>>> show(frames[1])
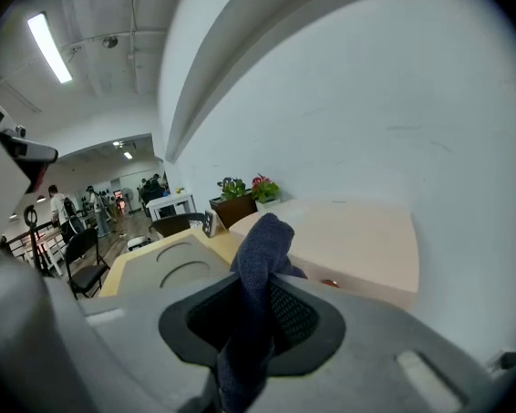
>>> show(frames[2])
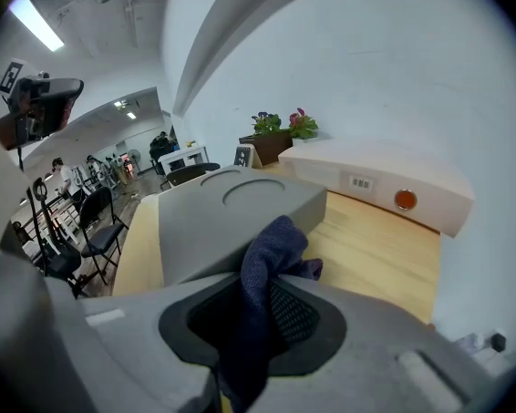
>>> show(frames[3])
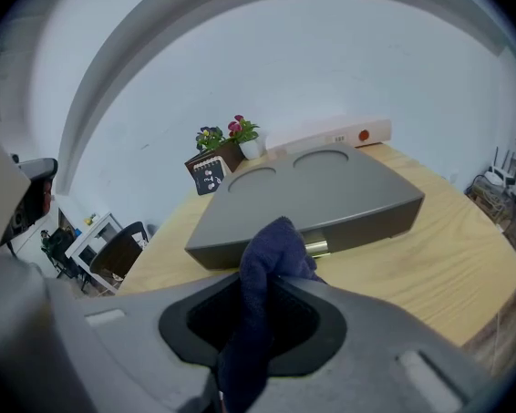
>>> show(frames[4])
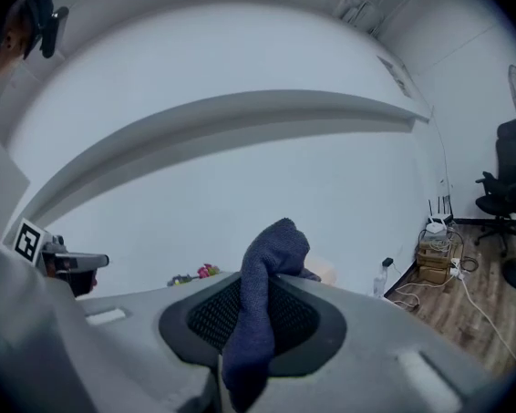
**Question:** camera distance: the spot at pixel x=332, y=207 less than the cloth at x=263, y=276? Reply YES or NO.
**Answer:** NO

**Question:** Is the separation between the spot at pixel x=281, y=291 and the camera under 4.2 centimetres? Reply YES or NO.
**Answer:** NO

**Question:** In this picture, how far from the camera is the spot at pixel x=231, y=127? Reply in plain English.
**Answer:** The depth at the spot at pixel x=231, y=127 is 57.3 centimetres.

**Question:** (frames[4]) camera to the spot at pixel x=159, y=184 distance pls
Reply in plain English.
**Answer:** The depth of the spot at pixel x=159, y=184 is 51.3 centimetres.

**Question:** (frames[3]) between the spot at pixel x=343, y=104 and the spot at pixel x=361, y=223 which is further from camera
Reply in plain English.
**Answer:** In terms of distance to the camera, between the spot at pixel x=343, y=104 and the spot at pixel x=361, y=223 the larger belongs to the spot at pixel x=343, y=104.

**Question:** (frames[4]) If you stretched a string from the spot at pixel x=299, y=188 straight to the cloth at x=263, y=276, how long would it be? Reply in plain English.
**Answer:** Between the spot at pixel x=299, y=188 and the cloth at x=263, y=276, the distance is 57.9 centimetres.

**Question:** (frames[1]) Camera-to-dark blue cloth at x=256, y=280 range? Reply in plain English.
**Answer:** The estimated depth of the dark blue cloth at x=256, y=280 from the camera is 9.3 centimetres.

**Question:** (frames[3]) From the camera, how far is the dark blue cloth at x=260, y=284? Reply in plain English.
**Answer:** Looking through the camera, the dark blue cloth at x=260, y=284 is about 9.2 centimetres away.

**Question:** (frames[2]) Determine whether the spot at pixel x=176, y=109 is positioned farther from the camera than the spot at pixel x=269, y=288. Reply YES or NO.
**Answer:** YES

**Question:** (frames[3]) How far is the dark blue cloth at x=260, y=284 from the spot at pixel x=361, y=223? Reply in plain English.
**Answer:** The segment joining the dark blue cloth at x=260, y=284 and the spot at pixel x=361, y=223 has a length of 9.4 centimetres.

